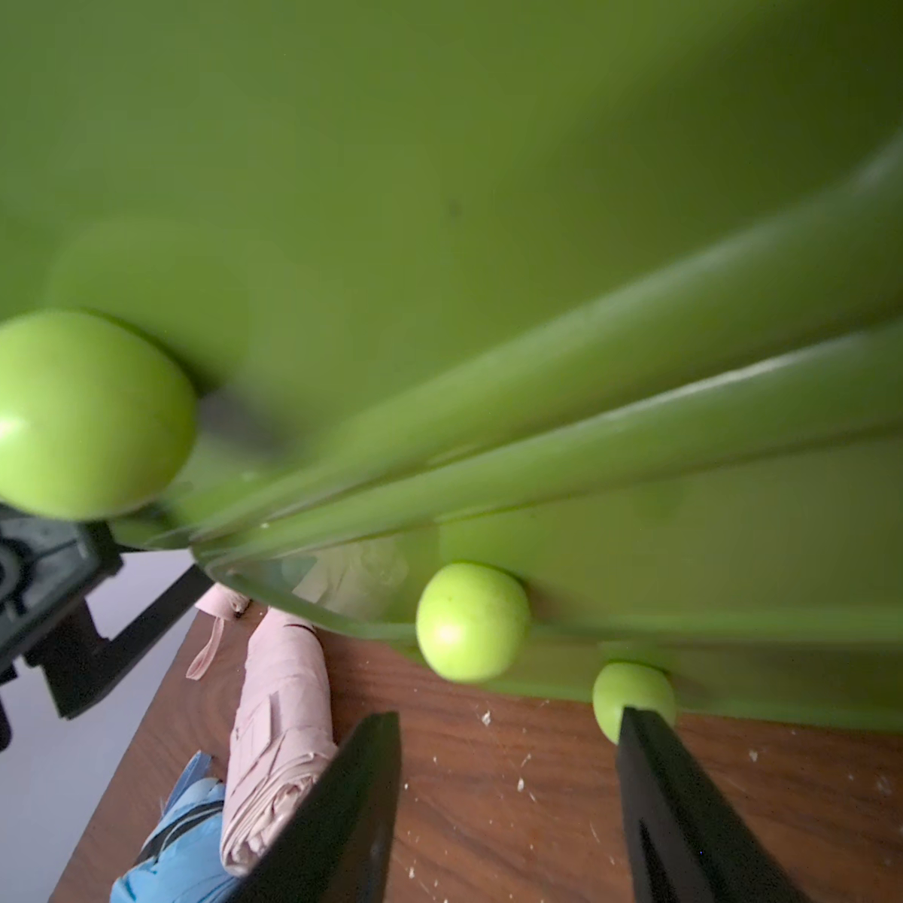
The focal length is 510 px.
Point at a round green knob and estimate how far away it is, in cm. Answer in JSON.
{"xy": [70, 402], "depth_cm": 5.5}
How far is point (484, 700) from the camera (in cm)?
24.0
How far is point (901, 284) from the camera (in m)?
0.040
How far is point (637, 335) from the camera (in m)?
0.046
